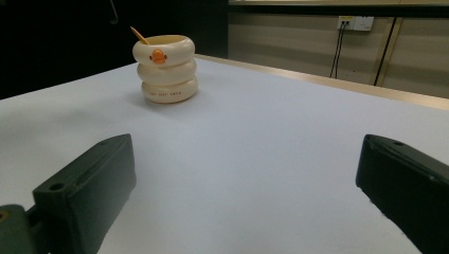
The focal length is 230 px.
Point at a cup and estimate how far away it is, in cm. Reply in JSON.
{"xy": [164, 68], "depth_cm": 35.8}
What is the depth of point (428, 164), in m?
0.065
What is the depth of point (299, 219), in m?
0.191
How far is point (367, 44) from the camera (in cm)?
124.5
